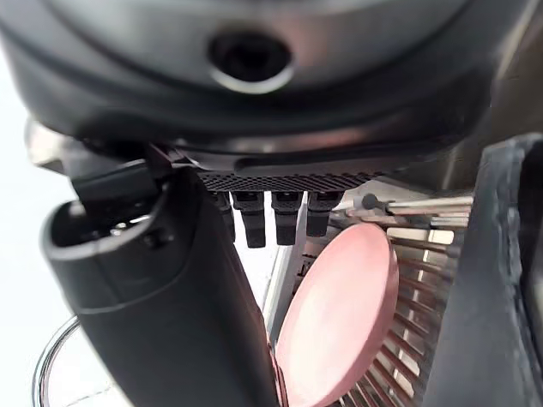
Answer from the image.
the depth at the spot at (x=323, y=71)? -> 0.045 m
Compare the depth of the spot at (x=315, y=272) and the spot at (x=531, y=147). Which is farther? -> the spot at (x=315, y=272)
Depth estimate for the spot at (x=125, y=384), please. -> 0.059 m
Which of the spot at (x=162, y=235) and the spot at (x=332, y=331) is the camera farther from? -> the spot at (x=332, y=331)
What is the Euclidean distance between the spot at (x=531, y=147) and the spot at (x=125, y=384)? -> 0.100 m
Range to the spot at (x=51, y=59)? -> 0.042 m
